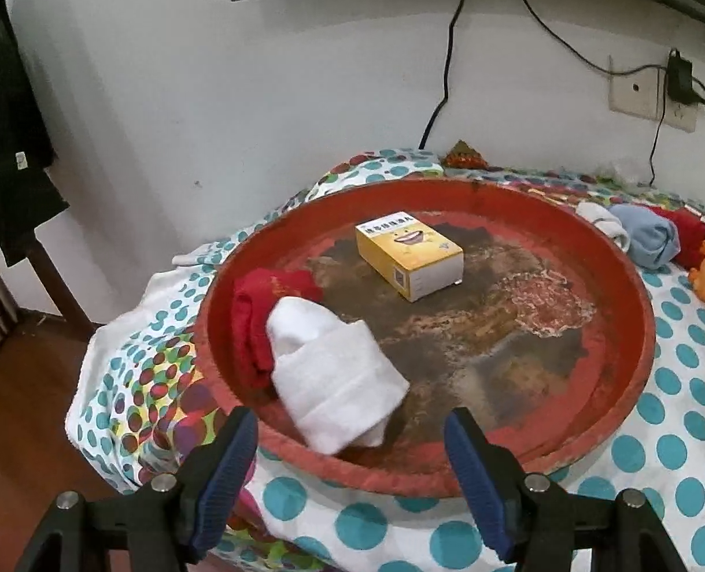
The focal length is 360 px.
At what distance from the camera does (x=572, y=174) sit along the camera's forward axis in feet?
1.31

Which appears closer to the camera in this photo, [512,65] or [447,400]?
[447,400]

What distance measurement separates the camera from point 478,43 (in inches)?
13.65

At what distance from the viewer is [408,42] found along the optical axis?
14.69 inches

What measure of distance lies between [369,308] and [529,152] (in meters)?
0.35

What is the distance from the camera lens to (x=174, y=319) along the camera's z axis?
0.46m

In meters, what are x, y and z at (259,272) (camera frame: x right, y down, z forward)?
(-0.056, -0.009, 0.211)

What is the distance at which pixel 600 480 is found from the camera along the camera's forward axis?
11.8cm

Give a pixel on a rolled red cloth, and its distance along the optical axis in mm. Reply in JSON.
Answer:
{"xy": [262, 321], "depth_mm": 175}

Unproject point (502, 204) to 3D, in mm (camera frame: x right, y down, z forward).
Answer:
(137, -77, 302)

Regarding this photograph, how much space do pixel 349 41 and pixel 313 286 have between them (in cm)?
36.3

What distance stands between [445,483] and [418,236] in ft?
0.60

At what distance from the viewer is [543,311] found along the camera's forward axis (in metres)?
0.21

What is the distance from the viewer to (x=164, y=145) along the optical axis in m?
0.56

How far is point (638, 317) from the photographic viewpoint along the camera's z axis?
0.16m

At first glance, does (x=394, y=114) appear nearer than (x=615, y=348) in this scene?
No

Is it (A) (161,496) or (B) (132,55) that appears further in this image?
(B) (132,55)

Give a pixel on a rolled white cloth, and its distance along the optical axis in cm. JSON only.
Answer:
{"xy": [333, 374], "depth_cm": 14.0}

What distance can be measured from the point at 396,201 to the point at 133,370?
0.35 metres
